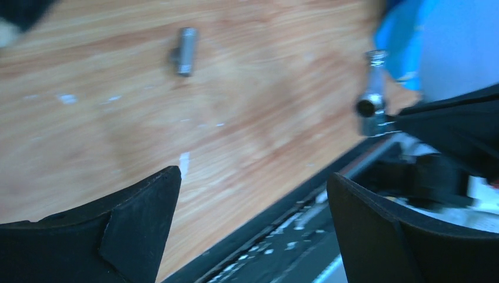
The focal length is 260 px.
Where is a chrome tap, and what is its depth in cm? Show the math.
Pixel: (375, 121)
Edge pixels: (368, 52), (376, 136)
Size in the image = sqrt((376 - 368)**2 + (136 - 52)**2) = 84 px
Real size ~ 7.7 cm
Depth = focal length * real size / size in the image = 260 * 7.7 / 84 = 23.8 cm
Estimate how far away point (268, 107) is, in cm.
37.2
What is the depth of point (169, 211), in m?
0.133
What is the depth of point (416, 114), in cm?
21.9
